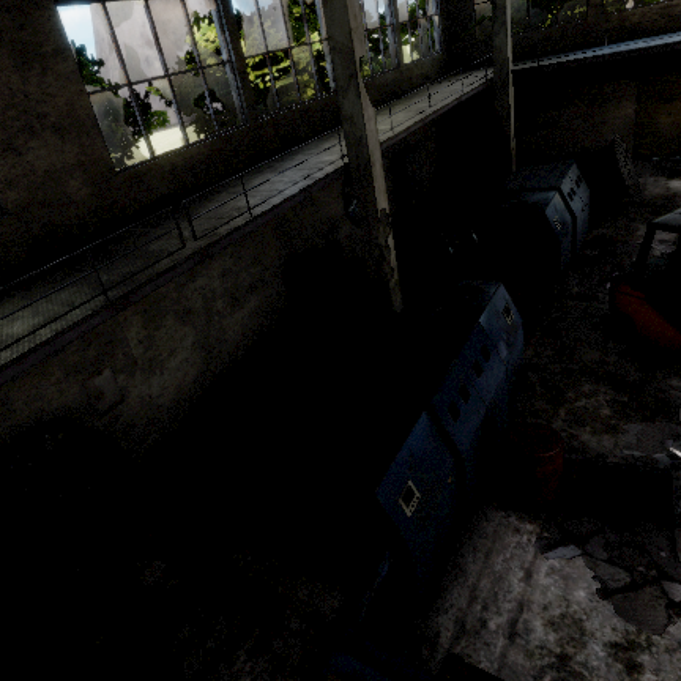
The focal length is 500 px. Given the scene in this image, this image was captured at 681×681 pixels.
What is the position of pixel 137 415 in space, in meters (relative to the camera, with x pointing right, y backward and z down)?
(-3.80, -9.12, 1.35)

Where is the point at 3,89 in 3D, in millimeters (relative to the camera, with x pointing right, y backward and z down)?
(-4699, -6255, -3522)

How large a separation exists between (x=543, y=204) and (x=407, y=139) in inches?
274

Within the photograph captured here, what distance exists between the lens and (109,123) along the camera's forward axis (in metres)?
21.7

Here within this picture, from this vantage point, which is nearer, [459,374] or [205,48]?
[459,374]

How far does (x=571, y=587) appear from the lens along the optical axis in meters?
6.41

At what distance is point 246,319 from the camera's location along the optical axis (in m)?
11.4

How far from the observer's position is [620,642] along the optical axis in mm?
5870

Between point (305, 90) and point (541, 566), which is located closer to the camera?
point (541, 566)

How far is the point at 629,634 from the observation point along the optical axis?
5924 millimetres

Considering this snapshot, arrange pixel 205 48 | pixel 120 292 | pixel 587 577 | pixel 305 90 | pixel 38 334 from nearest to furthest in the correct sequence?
pixel 38 334 < pixel 120 292 < pixel 587 577 < pixel 205 48 < pixel 305 90

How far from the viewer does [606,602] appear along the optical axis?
6.22 metres

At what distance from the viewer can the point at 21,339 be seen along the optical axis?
15.5 feet

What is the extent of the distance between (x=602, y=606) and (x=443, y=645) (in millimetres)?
1801

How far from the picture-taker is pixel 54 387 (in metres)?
7.60

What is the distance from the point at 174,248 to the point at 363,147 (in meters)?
4.32

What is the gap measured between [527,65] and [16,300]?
58.2 feet

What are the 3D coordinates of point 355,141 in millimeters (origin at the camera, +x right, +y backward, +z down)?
(238, -9234, -3763)

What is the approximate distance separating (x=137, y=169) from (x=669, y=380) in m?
9.65

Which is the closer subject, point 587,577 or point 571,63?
point 587,577

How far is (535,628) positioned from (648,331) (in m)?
5.87

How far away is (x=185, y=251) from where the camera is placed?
662 centimetres

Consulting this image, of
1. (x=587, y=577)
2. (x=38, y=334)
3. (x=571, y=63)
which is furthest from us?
(x=571, y=63)
